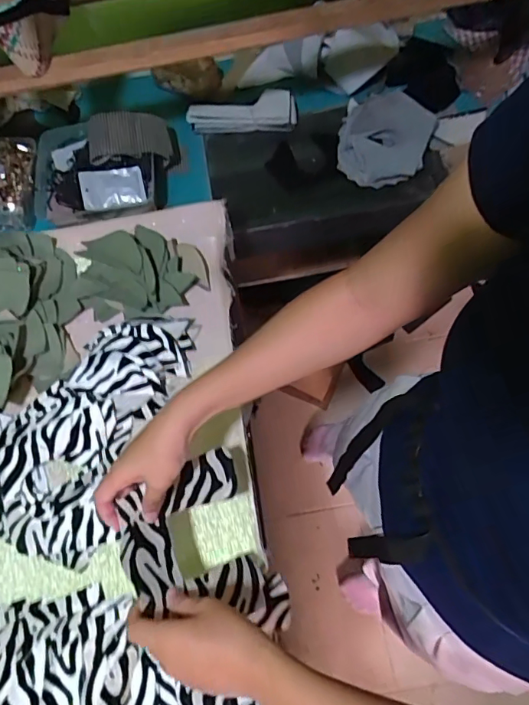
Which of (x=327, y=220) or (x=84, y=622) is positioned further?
(x=327, y=220)

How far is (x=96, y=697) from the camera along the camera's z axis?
1.570 feet

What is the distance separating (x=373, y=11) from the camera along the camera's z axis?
68.6cm

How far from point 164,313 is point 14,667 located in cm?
41.4

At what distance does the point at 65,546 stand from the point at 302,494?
0.821m

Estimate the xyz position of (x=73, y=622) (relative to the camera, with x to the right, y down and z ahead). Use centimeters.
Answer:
(-19.7, 27.9, 51.4)

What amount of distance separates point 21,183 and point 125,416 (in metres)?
0.500

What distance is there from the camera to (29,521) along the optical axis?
0.550 metres

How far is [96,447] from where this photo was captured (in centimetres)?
58.4

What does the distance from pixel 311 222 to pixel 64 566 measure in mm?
621

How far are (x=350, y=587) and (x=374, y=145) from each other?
0.963 metres

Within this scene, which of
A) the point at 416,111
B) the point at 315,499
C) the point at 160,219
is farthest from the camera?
the point at 315,499

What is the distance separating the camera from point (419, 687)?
3.606 feet

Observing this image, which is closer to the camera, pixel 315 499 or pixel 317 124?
pixel 317 124

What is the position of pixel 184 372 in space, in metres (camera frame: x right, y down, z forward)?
(-0.097, 0.024, 0.609)

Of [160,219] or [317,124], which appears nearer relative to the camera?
[160,219]

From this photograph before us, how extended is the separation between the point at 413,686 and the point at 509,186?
1.164m

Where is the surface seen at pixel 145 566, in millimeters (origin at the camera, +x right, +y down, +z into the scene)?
(-109, 196, 457)

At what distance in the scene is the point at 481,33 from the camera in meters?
0.982

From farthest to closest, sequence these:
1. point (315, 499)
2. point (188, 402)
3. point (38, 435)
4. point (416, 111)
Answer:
point (315, 499) > point (416, 111) > point (38, 435) > point (188, 402)

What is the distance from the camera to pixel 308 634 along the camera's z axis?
116.7cm

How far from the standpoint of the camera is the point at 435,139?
0.868 meters

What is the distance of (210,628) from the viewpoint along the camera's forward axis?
0.389 metres
